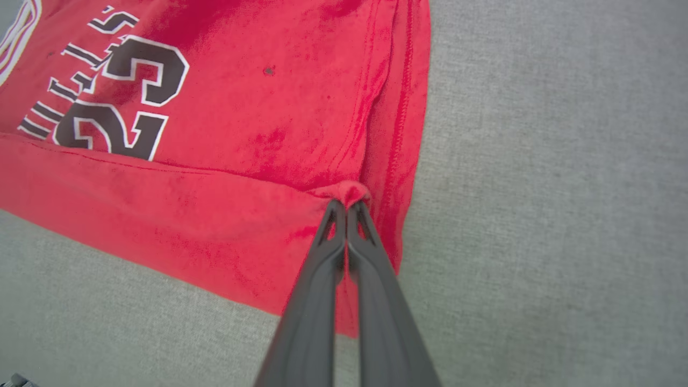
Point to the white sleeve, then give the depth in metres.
I can't find the white sleeve in this picture.

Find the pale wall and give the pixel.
No pale wall in view, so I can't say.

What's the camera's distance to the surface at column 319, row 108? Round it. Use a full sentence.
Along the camera's viewing axis, the surface at column 319, row 108 is 0.17 meters out.

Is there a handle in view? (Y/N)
N

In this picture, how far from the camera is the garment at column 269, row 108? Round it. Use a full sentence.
From the lens, the garment at column 269, row 108 is about 0.17 meters away.

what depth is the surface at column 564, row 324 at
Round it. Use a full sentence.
As far as I can tell, the surface at column 564, row 324 is 0.13 meters from the camera.

